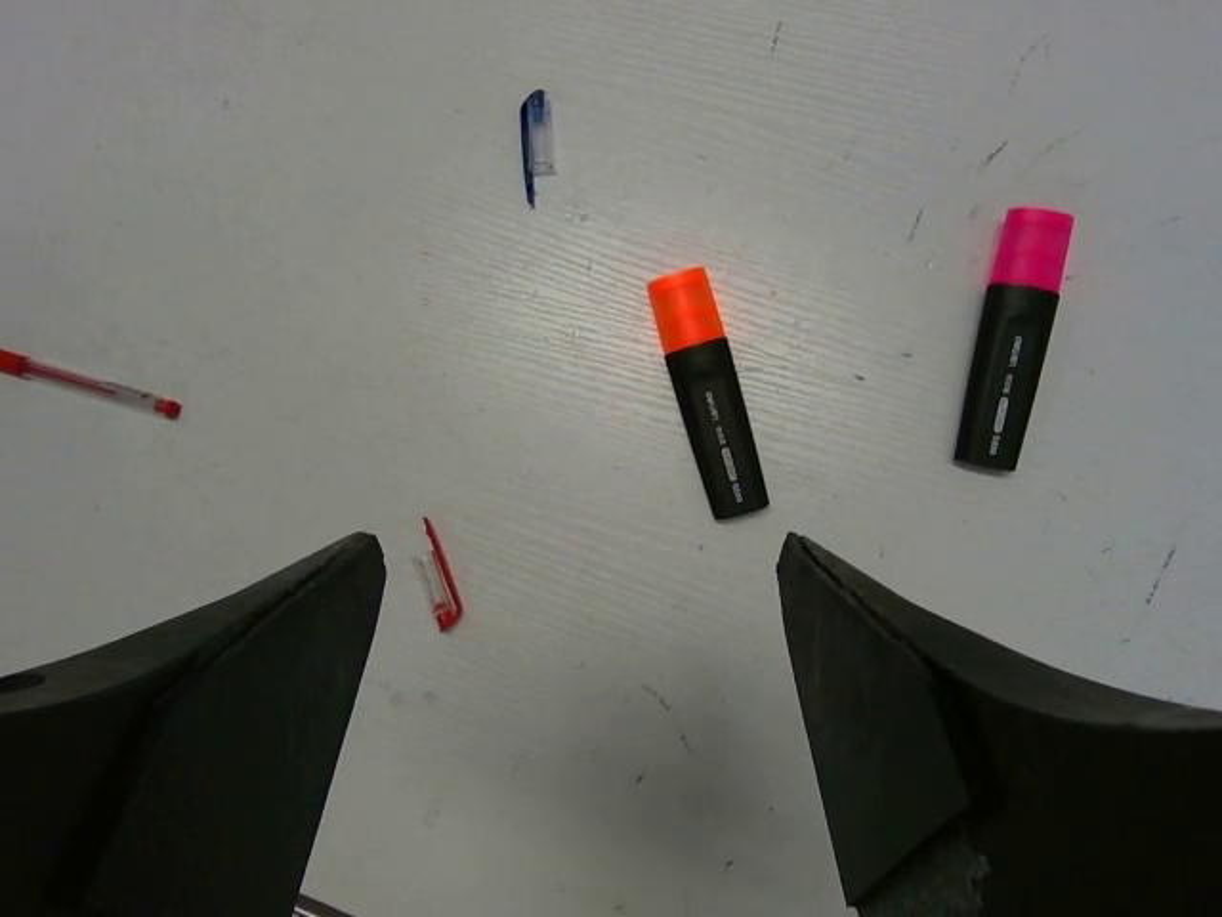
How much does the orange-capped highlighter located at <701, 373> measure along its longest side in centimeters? I'd put the orange-capped highlighter located at <701, 373> at 10.4 cm.
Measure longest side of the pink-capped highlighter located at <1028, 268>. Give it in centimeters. About 10.6 cm, I think.
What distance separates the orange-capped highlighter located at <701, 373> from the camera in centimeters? About 31.1 cm.
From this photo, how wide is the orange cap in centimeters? The orange cap: about 2.5 cm.
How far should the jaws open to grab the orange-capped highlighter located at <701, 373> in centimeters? 2.6 cm wide.
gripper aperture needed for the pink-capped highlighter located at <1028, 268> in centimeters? Around 2.6 cm, I'd say.
